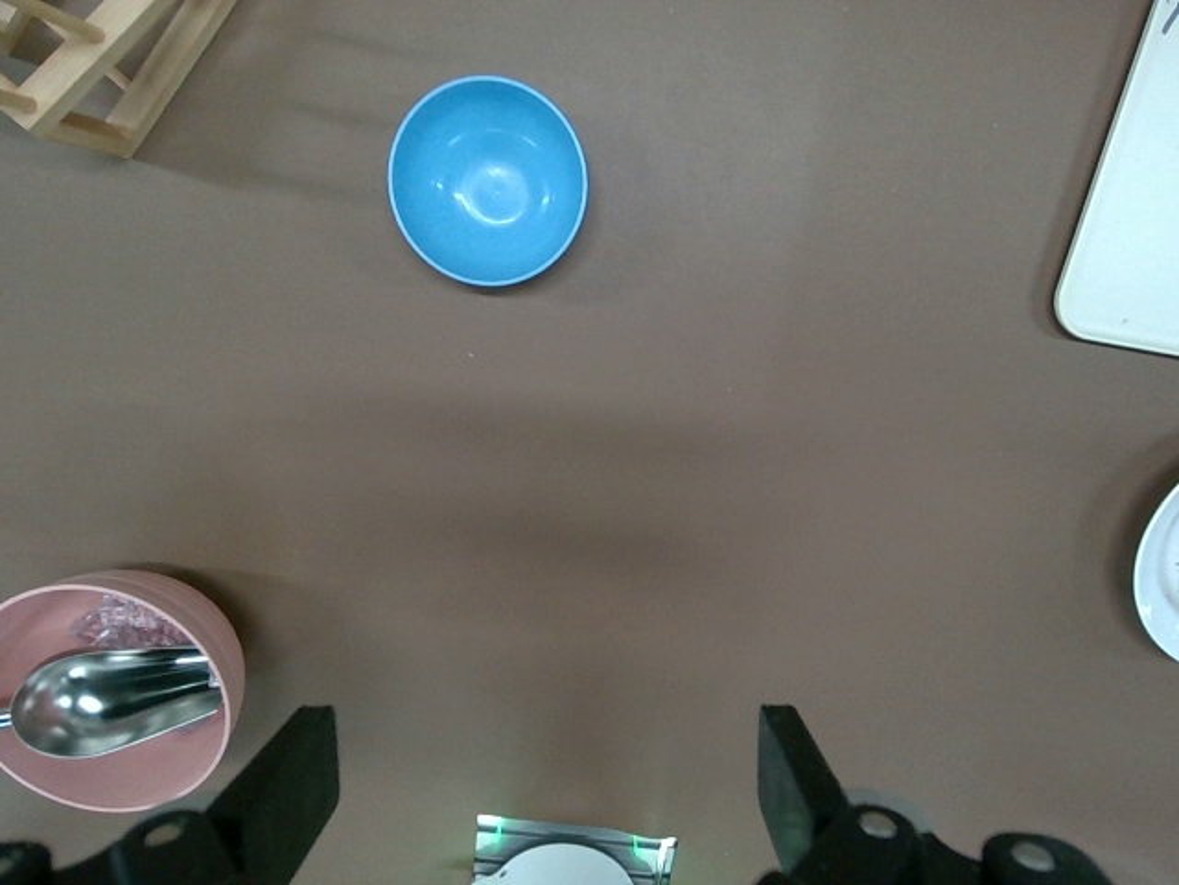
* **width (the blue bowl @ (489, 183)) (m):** 0.133
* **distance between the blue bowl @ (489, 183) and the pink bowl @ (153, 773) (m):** 0.538
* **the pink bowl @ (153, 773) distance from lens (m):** 0.573
